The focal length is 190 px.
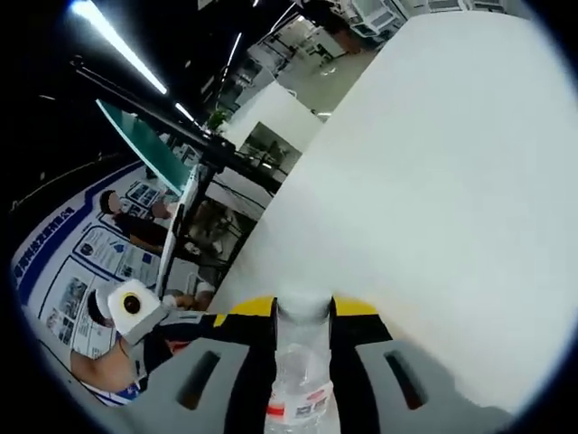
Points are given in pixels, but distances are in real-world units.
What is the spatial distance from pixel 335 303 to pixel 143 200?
3.837m

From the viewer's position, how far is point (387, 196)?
183 mm

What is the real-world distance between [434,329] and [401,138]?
8.08 inches

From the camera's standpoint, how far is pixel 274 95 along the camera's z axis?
1463mm

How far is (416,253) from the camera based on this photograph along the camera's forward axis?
0.137 metres

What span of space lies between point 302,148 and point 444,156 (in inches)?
69.95

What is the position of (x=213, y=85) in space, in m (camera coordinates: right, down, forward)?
(-2.211, -3.228, 3.782)

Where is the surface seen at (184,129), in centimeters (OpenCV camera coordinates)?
(-25.3, -17.8, 33.9)

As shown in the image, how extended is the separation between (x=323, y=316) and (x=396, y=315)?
0.224 ft

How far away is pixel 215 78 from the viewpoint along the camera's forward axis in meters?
3.679

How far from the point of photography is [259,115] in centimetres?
149.6

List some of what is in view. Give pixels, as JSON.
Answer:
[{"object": "clear water bottle", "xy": [302, 380]}]

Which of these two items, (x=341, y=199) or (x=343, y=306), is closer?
(x=343, y=306)

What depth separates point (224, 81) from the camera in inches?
150.08

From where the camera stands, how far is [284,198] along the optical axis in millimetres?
334

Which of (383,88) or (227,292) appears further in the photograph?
(227,292)

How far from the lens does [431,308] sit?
0.106 m

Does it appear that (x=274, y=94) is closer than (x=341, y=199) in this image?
No
